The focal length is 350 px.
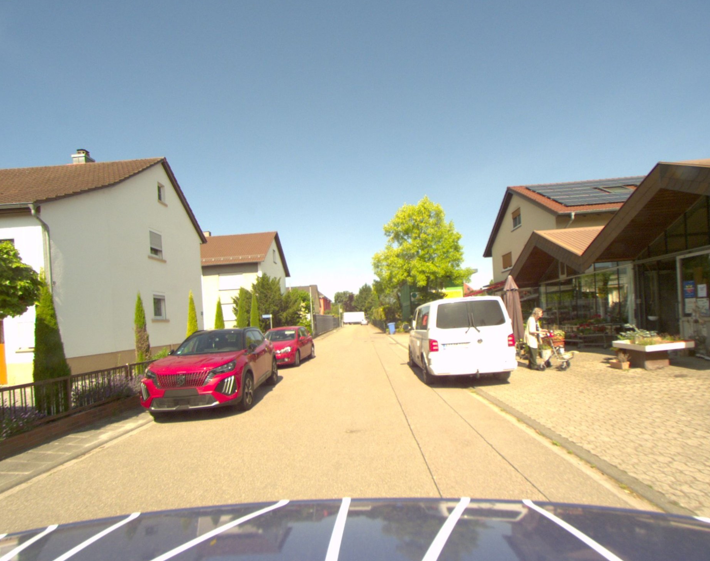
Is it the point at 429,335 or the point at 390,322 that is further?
the point at 390,322

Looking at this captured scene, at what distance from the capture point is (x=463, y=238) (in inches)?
1234

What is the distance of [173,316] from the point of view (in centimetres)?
1599

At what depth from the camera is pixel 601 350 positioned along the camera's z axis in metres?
12.7

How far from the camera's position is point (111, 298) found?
12199 mm

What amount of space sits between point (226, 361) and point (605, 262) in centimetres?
1126

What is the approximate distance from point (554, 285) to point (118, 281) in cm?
1786

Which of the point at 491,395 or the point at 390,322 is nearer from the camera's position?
the point at 491,395

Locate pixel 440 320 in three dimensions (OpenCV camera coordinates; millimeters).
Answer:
(1784, 860, 7359)

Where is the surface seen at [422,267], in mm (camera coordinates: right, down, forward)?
(5694, -969, 30519)

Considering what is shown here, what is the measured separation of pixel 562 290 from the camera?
17.4m

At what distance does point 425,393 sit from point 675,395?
4462mm

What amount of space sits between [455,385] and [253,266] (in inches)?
1016

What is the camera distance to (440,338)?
25.5ft

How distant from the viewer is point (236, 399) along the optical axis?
565cm

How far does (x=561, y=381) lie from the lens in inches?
317

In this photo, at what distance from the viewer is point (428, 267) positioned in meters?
29.7

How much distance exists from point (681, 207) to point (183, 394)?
39.4 feet

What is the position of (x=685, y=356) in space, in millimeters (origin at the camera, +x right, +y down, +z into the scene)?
(6910, 1615, 7388)

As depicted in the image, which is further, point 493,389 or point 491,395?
point 493,389

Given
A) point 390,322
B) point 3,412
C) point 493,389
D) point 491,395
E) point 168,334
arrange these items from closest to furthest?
1. point 3,412
2. point 491,395
3. point 493,389
4. point 168,334
5. point 390,322

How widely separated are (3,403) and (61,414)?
1.05 meters

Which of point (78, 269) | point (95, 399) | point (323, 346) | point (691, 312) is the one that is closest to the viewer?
point (95, 399)
